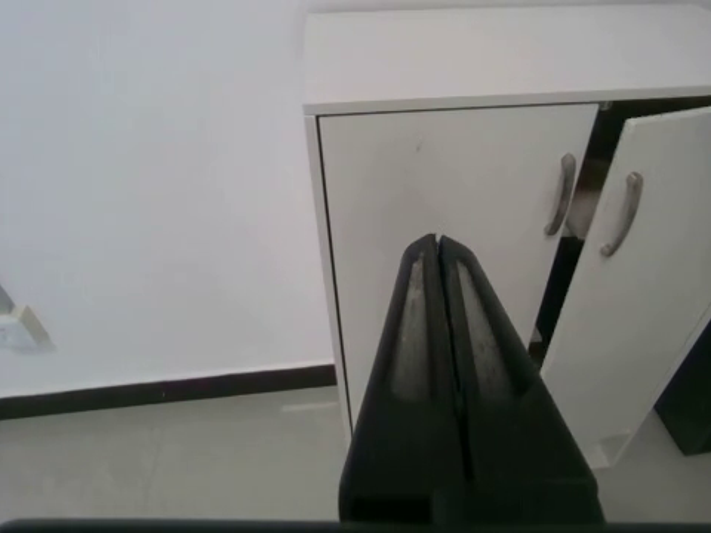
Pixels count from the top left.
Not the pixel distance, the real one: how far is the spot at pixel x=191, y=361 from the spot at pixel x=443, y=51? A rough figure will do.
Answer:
Roughly 73 centimeters
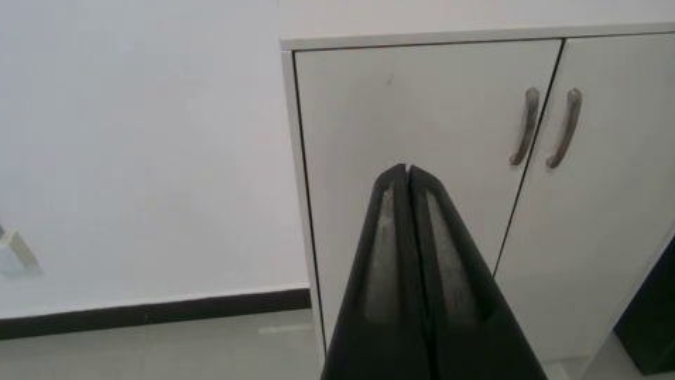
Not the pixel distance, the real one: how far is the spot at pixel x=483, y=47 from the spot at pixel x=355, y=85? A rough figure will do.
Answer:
Roughly 11 centimeters
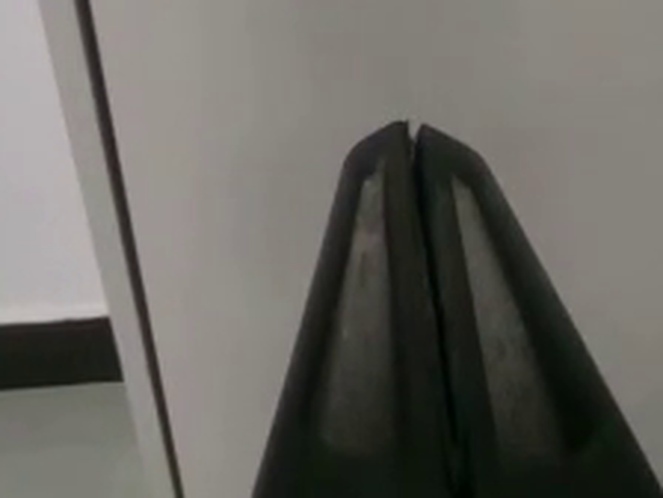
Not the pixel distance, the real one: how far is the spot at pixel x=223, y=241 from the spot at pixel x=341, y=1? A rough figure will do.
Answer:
Roughly 8 centimeters
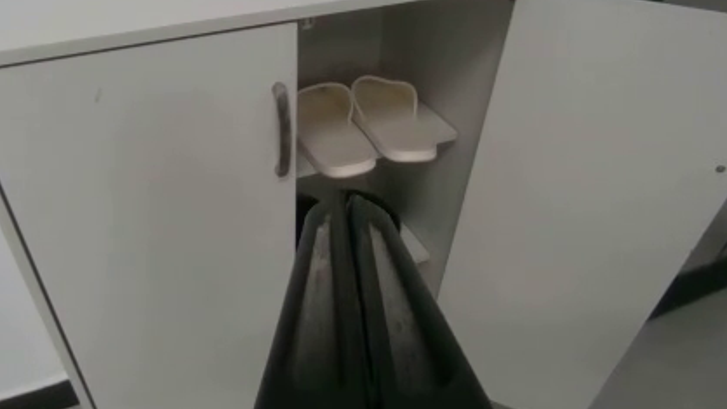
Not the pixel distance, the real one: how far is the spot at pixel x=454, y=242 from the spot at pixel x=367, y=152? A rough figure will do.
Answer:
Roughly 17 centimeters
